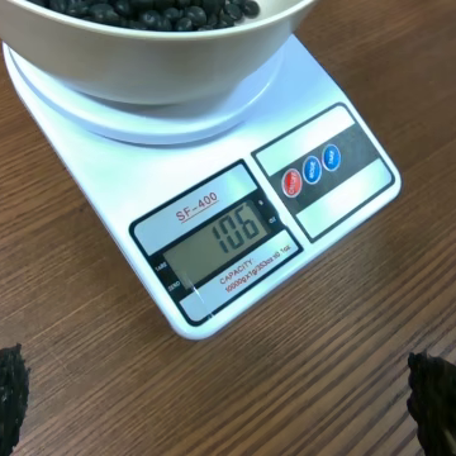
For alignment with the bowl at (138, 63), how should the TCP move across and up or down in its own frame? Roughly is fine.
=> 0.03 m left and 0.06 m up
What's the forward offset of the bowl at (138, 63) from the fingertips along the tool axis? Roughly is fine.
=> roughly 0.08 m
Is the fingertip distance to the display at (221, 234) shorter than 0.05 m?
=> no
